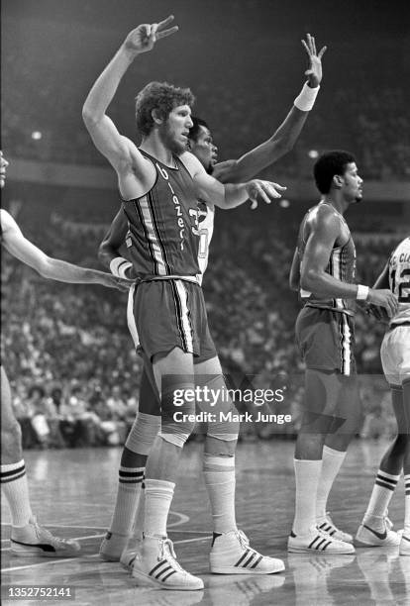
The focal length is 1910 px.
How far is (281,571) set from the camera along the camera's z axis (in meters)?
9.40

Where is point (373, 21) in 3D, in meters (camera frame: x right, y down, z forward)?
(5.05, -8.43, 57.06)

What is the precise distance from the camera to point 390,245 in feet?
187

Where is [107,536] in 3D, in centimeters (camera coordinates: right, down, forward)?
(-53, 126, 1030)

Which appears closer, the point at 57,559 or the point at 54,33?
the point at 57,559

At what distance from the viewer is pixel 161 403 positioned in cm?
910

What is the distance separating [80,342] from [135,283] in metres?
33.2

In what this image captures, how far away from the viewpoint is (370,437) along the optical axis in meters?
40.3

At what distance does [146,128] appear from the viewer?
9602mm

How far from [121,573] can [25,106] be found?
4690 centimetres

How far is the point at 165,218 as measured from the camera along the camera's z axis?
930 centimetres

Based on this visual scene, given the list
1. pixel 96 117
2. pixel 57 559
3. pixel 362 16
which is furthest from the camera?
pixel 362 16

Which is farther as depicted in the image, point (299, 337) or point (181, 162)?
point (299, 337)

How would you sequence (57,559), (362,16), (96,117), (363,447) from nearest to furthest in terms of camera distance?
(96,117)
(57,559)
(363,447)
(362,16)

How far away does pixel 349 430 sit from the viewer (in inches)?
451

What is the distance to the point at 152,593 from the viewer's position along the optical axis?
8.45 m

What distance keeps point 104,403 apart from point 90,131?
27.4 meters

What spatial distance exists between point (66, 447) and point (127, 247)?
23502 millimetres

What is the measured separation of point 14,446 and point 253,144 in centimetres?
4706

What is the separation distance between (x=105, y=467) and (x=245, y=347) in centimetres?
2309

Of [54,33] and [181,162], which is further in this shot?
[54,33]

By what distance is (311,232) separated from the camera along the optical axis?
1137cm

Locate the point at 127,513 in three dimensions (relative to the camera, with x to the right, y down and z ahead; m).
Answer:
(-0.42, 1.14, 10.28)
